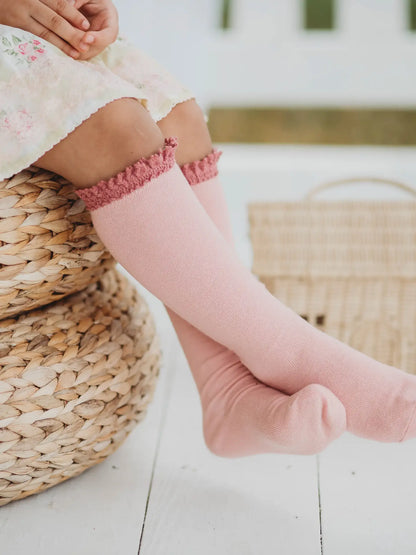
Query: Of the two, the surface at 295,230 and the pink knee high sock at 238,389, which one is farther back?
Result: The surface at 295,230.
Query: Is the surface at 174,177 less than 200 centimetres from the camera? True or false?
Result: True.
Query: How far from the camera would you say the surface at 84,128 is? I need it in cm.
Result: Approx. 119 centimetres.
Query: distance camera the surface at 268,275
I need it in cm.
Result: Approx. 156 centimetres.
